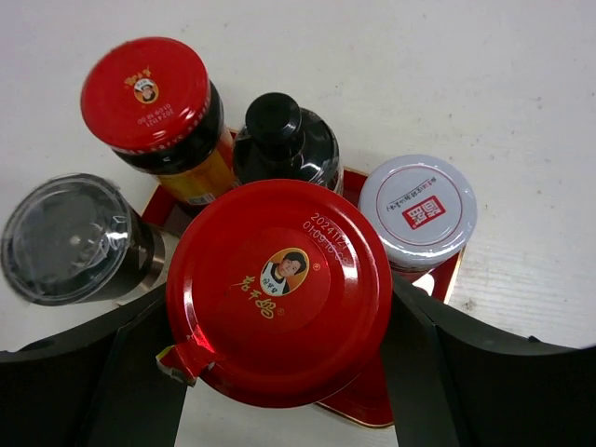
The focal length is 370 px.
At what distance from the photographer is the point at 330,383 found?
97 mm

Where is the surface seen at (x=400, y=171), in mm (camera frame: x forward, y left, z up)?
(198, -55, 30)

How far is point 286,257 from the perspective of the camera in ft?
0.347

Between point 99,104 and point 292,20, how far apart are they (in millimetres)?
248

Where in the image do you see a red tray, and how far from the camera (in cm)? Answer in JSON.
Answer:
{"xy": [358, 399], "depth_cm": 25.4}

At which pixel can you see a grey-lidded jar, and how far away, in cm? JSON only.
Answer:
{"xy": [69, 237], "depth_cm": 16.3}

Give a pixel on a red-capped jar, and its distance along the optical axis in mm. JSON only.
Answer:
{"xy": [279, 270], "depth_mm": 104}

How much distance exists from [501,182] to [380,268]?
0.239 meters

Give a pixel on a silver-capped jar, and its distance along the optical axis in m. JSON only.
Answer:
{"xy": [417, 209], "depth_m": 0.191}

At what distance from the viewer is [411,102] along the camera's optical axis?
1.055ft

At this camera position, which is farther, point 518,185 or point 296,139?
point 518,185

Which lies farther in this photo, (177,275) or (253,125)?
(253,125)

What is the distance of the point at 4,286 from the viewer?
302 millimetres

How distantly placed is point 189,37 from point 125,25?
0.075 metres

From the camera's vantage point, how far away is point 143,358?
9.2 cm

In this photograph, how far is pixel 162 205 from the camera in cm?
30.0

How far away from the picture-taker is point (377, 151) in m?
0.310

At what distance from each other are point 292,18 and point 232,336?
353 mm

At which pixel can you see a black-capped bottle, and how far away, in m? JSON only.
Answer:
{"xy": [275, 116], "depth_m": 0.157}

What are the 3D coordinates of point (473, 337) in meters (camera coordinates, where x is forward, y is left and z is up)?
(0.073, -0.035, -0.022)

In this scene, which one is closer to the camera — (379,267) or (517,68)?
(379,267)

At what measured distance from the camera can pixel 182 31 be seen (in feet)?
1.207
